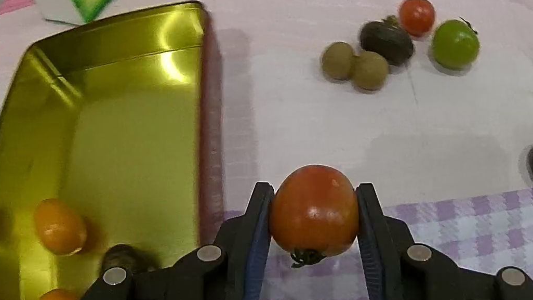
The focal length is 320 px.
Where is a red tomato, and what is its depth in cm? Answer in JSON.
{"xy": [312, 218], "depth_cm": 9.7}
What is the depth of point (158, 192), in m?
0.180
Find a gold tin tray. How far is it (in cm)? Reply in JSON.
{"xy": [110, 124], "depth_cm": 20.2}
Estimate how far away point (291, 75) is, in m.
0.227
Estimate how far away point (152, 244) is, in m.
0.163
